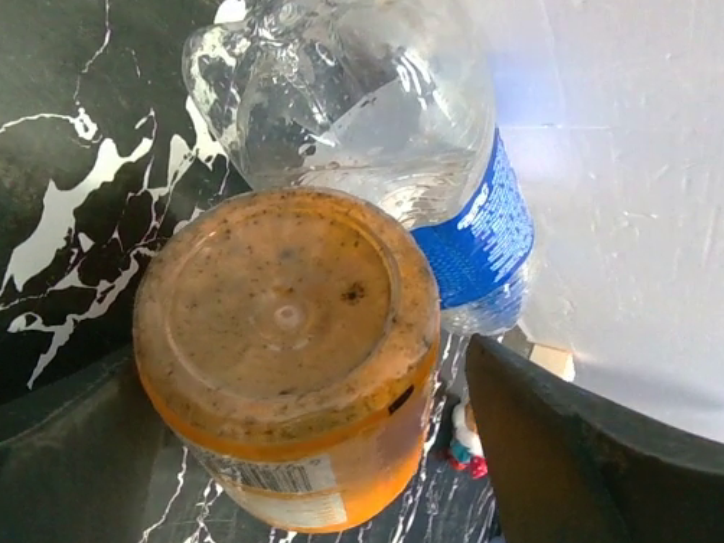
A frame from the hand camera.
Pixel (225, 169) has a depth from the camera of 0.155 m.
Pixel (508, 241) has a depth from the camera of 0.196 m.
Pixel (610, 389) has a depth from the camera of 0.616 m.
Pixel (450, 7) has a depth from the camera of 0.143 m.
